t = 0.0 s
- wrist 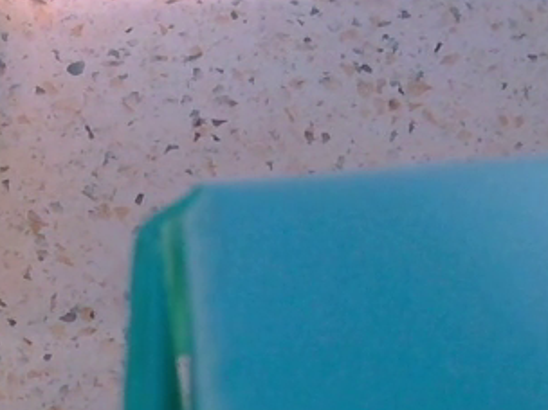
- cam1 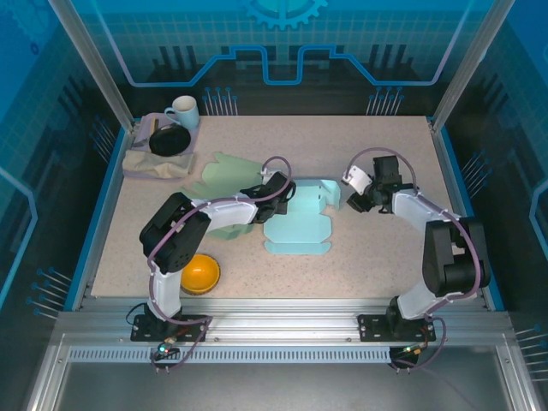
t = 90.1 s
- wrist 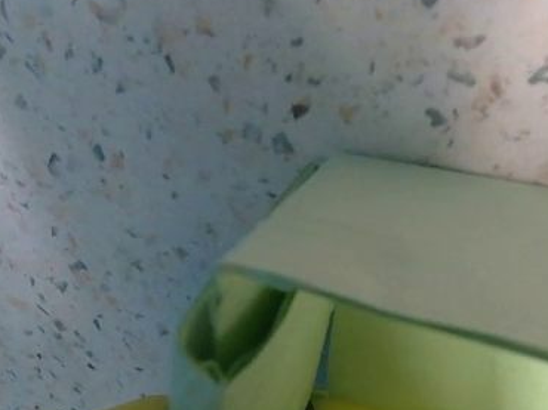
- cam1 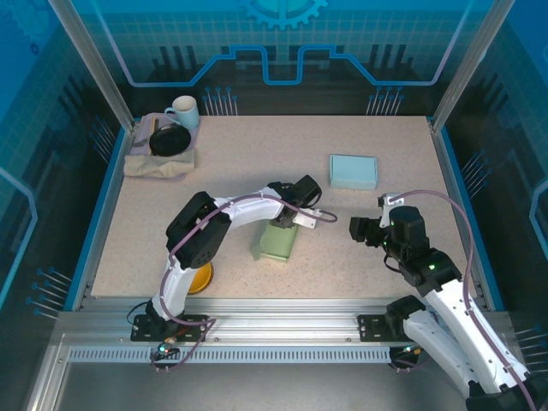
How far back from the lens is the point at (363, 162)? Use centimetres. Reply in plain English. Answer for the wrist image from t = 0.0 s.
Close to 14.5 cm.

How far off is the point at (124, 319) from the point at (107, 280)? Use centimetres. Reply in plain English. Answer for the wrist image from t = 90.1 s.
Close to 0.9 cm.

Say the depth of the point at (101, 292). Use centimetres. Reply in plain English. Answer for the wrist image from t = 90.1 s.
Close to 10.8 cm.

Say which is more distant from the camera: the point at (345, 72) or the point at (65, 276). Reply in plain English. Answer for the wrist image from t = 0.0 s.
Farther: the point at (345, 72)

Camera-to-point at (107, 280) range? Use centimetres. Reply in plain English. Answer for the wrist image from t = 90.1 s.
Its depth is about 10.6 cm.

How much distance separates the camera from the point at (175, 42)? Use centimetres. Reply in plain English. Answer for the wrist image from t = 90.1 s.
The camera is 7.6 cm from the point at (175, 42).

